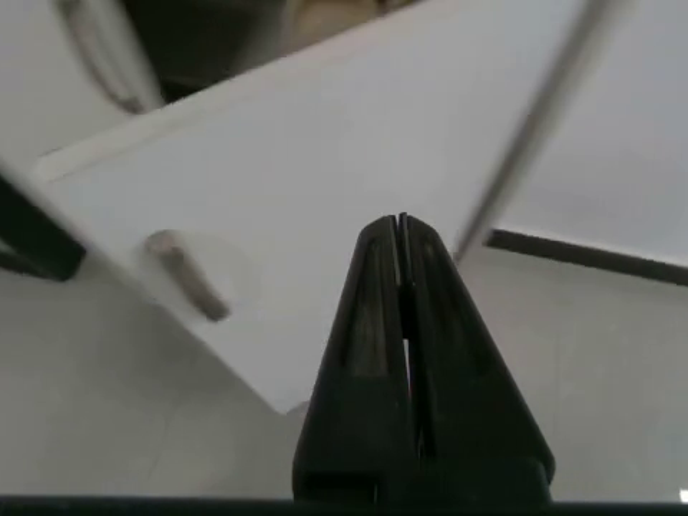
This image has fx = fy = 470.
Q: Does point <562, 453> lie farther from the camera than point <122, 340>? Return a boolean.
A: False
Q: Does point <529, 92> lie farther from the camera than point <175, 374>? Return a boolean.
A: False
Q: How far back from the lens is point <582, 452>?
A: Somewhere near 36.3 inches.
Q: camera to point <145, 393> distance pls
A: I'd say 39.8 inches.
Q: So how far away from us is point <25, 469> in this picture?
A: The camera is 37.8 inches from point <25, 469>.
